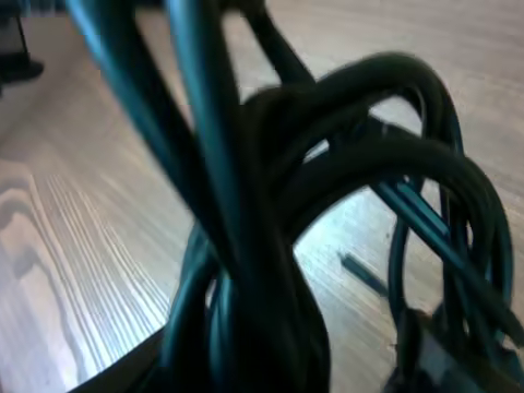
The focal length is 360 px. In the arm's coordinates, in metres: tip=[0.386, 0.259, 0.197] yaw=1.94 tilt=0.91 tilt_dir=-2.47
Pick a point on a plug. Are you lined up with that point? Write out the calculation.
Plug: pixel (452, 355)
Where the gripper would land if lowered vertically: (305, 325)
Error right in the image ≈ 0.036 m
Error up in the image ≈ -0.006 m
Image right, in the arm's axes = (cos(yaw), sin(yaw)) = (cos(1.94), sin(1.94)) = (-0.361, 0.933)
Image up, in the arm's axes = (-sin(yaw), cos(yaw)) = (-0.933, -0.361)
Move = error right × image right + error up × image up = 0.036 × (-0.361, 0.933) + (-0.006) × (-0.933, -0.361) = (-0.007, 0.036) m
New position = tip + move = (0.386, 0.259) + (-0.007, 0.036) = (0.379, 0.295) m
Distance to move = √((-0.007)² + 0.036²) = 0.037 m
Lined up (within 0.02 m)? 0.037 ≥ 0.02, so no
